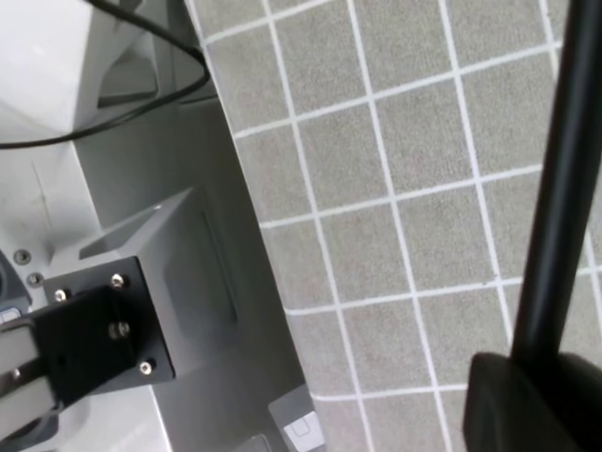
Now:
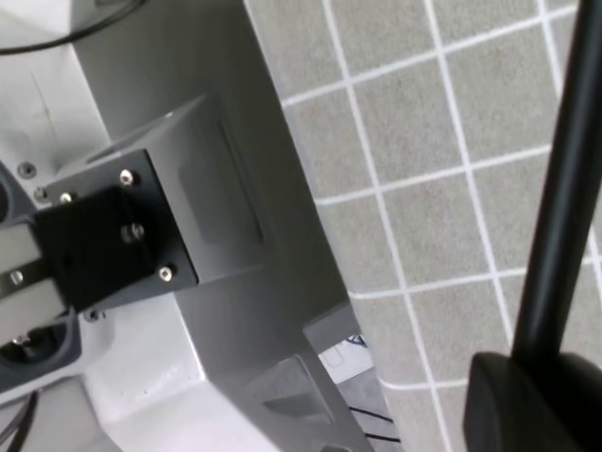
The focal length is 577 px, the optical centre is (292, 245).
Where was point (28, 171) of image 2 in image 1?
[23, 258]
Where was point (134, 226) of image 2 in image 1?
[121, 324]
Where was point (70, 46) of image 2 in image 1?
[71, 143]
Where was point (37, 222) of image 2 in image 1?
[36, 324]
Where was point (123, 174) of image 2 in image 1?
[114, 277]
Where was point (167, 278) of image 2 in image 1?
[147, 372]
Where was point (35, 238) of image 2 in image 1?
[34, 340]
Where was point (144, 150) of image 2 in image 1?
[135, 257]
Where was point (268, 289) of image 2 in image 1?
[239, 369]
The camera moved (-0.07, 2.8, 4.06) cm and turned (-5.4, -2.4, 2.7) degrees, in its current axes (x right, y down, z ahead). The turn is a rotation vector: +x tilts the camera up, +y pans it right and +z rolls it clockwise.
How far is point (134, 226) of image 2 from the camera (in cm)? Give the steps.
Match in image 1: (121, 324)
Lens distortion: small
With the camera's turn undone = (121, 324) rotated by (5.4, 2.4, -2.7) degrees = (151, 276)
Disparity in y = 276 - 226 = 50 px
Pixels from centre = 276 - 245 = 31 px
Depth = (focal length × move down - pixels from centre × move ahead) / disparity = (577 × 2.8 - 31 × 4.06) / 50 = (1615.6 - 125.86) / 50 = 1489.74 / 50 = 29.8 cm
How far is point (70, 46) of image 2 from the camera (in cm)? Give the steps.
Match in image 1: (71, 143)
Lens distortion: small
With the camera's turn undone = (71, 143) rotated by (5.4, 2.4, -2.7) degrees = (88, 98)
Disparity in y = 98 - 46 = 52 px
Pixels from centre = 98 - 245 = -147 px
Depth = (focal length × move down - pixels from centre × move ahead) / disparity = (577 × 2.8 - (-147) × 4.06) / 52 = (1615.6 - (-596.82)) / 52 = 2212.42 / 52 = 42.5 cm
